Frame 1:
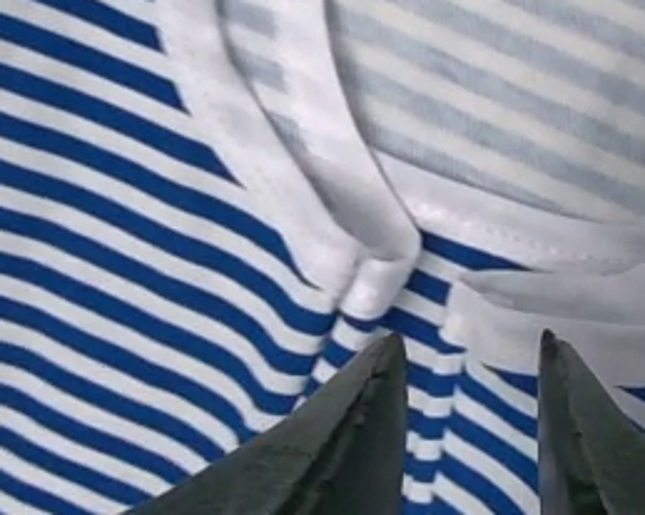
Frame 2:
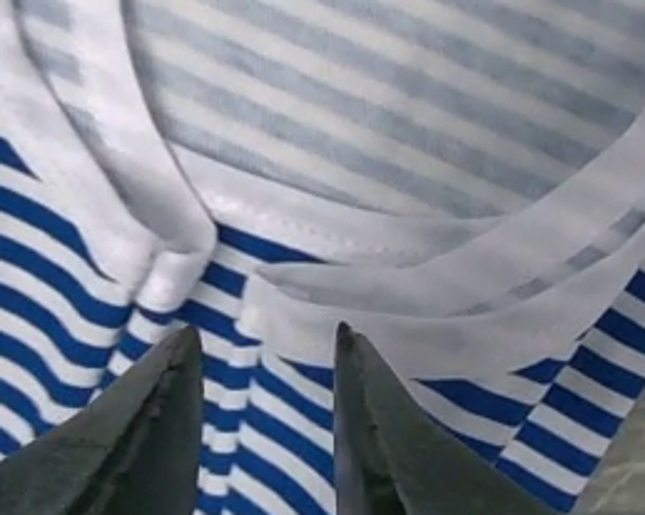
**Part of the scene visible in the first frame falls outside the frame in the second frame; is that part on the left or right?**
left

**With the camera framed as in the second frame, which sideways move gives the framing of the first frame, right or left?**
left

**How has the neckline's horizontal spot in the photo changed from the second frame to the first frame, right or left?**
right

